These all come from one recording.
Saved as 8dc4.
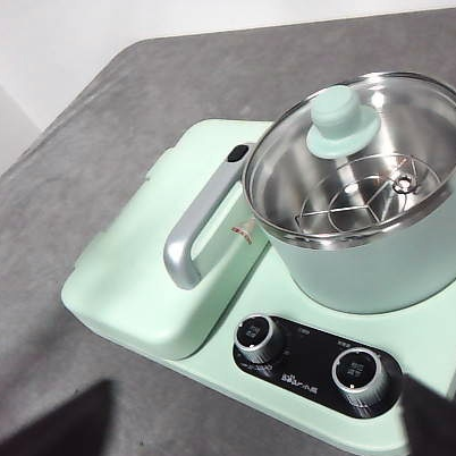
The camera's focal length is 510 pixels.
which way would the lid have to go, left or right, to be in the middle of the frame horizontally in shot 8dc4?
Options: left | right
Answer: left
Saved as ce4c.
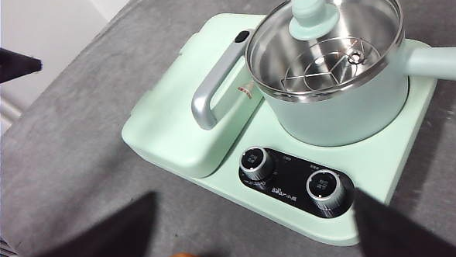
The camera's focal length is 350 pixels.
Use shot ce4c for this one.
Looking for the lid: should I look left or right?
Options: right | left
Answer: right
